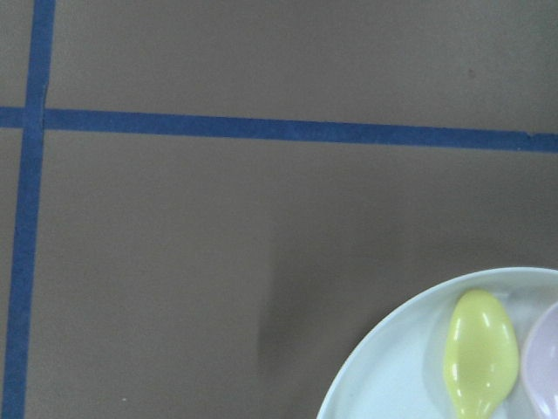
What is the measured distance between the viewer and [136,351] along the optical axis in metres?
0.186

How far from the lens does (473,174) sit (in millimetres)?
196

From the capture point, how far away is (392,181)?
19.5 centimetres

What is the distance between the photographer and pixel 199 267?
189 millimetres

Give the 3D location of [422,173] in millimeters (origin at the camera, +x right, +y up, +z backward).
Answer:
(69, 18, -195)

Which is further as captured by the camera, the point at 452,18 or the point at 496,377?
the point at 452,18

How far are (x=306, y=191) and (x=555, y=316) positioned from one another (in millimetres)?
122

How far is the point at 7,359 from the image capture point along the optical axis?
0.183 metres

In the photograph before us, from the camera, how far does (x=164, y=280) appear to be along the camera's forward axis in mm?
188

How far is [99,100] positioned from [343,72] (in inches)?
4.61

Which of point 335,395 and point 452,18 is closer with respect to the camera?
point 335,395

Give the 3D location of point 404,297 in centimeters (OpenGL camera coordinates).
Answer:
(6.0, -4.1, -19.2)

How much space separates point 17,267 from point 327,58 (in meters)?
0.176

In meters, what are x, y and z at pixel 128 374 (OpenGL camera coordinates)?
(-0.069, -0.075, -0.185)

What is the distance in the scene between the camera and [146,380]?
0.608 ft

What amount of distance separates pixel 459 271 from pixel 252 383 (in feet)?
0.363

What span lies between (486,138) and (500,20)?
60 millimetres

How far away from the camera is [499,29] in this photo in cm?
20.1

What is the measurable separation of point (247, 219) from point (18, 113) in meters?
0.118

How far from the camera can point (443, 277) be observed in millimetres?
193
